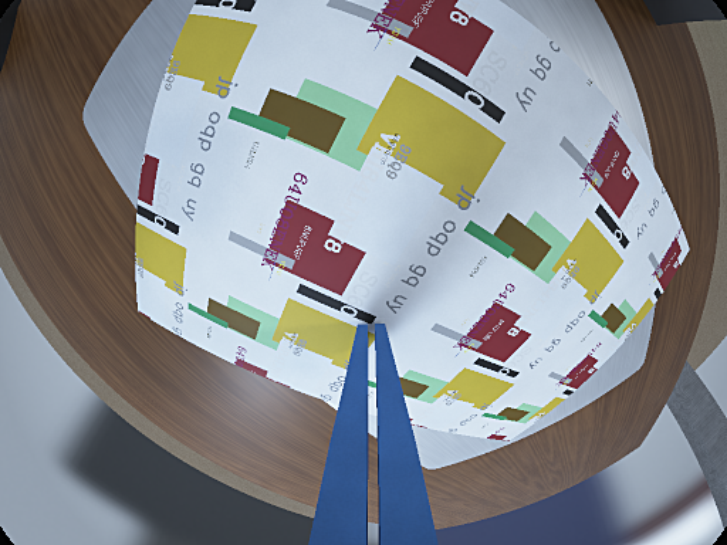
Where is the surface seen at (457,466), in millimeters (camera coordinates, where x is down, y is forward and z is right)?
(189, 211, 92)

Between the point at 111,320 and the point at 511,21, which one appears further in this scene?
the point at 111,320

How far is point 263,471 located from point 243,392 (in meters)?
0.176

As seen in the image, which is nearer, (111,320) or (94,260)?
(94,260)

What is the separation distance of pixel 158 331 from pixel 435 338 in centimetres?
16.4

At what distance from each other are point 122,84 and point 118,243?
83mm

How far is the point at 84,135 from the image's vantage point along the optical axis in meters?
0.078

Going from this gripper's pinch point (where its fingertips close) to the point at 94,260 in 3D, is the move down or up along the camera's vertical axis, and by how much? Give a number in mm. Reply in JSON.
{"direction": "up", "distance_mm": 35}

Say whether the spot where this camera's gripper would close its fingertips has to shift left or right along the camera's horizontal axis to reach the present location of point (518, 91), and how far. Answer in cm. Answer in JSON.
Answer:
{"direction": "right", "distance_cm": 5.1}

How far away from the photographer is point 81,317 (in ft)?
0.471

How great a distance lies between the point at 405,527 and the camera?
0.141ft

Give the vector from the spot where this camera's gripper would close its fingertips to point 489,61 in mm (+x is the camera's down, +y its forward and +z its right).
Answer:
(-99, -56, 39)

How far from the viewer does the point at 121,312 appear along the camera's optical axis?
0.134 metres

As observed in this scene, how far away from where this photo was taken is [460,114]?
7.8 centimetres

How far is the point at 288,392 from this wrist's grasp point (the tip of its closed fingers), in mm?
74

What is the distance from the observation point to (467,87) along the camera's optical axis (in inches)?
2.87

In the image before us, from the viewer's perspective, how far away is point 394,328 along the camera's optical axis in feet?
0.403

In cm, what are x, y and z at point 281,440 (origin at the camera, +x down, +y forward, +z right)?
(13.9, 19.1, -6.7)

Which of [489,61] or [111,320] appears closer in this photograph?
[489,61]

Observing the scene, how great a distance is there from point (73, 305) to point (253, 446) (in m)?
0.206

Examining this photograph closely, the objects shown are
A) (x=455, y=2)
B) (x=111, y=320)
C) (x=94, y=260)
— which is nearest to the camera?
(x=455, y=2)

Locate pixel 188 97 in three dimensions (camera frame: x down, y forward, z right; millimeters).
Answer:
(-67, 75, -67)

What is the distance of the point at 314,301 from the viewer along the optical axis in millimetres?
117

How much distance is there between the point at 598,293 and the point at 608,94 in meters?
0.099

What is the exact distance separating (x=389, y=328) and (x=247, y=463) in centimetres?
25.7

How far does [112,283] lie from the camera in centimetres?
12.2

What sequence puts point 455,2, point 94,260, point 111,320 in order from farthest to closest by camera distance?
point 111,320 → point 94,260 → point 455,2
